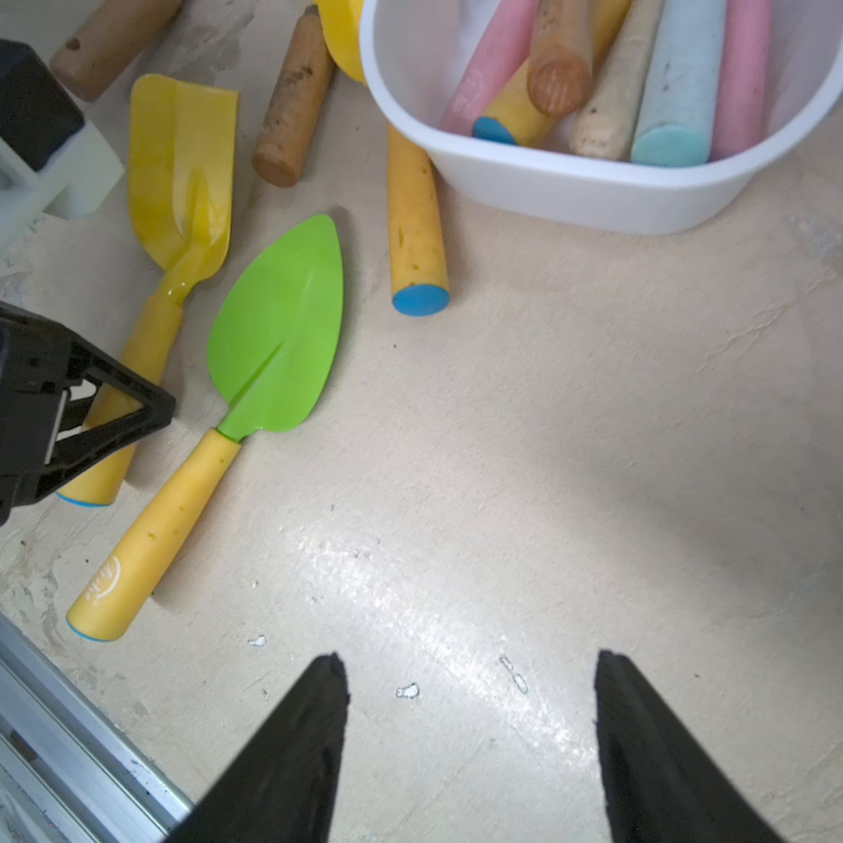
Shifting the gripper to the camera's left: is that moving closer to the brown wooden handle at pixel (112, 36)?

yes

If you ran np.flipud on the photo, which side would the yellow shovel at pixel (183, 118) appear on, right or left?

left

